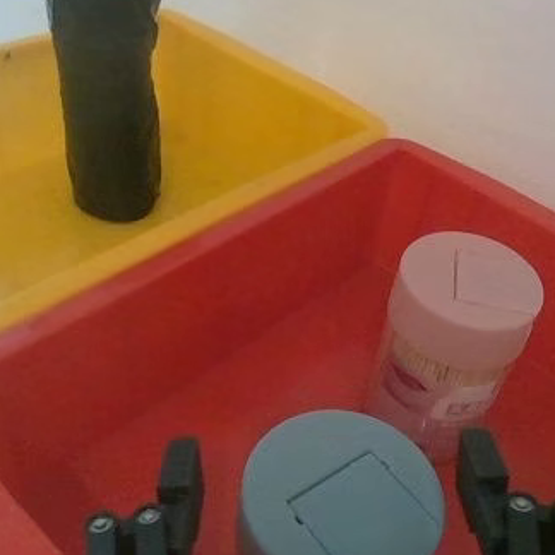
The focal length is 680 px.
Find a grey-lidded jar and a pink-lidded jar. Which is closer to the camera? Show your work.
Grey-lidded jar: at (341, 506), depth ~ 15.7 cm
Pink-lidded jar: at (456, 321), depth ~ 21.0 cm
Comparison: 15.7 < 21.0
Closer: grey-lidded jar
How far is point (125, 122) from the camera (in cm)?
31.7
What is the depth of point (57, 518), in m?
0.236
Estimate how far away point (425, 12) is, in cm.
34.1
